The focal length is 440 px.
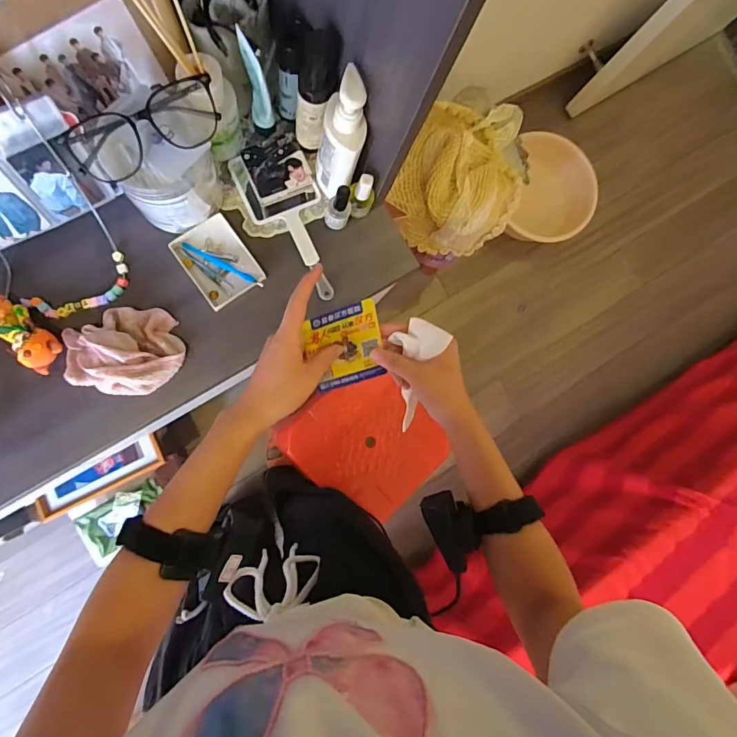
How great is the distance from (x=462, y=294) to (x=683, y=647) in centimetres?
121.2

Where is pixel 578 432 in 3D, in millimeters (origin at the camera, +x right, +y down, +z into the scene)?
(605, 181, 1340)

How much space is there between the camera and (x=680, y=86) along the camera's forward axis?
144.3 centimetres

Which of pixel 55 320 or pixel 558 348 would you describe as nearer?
pixel 55 320

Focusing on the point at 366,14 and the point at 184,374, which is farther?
the point at 184,374

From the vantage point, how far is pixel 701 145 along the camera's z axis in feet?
4.817

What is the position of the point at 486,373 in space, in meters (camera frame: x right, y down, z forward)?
(0.357, 0.010, 1.397)

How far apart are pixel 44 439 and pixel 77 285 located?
0.180 metres

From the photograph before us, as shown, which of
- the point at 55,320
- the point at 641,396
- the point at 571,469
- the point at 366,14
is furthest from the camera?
the point at 641,396

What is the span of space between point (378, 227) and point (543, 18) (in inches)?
50.25

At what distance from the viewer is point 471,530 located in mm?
430

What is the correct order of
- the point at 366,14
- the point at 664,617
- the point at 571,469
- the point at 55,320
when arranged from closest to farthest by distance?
1. the point at 664,617
2. the point at 366,14
3. the point at 55,320
4. the point at 571,469

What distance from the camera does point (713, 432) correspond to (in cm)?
107.1

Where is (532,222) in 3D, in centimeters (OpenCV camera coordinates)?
(53.2, -48.5, 147.5)

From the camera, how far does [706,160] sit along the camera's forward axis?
1482 mm

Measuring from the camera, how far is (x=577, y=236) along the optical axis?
1.418 meters

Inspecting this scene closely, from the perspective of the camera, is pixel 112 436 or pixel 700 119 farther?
pixel 700 119

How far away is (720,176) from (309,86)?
5.409ft

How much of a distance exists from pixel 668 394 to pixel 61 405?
4.745 ft

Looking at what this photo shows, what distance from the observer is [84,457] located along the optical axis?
1.568 ft

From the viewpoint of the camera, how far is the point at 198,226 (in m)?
0.505

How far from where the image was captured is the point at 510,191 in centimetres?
98.9

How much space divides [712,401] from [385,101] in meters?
1.207
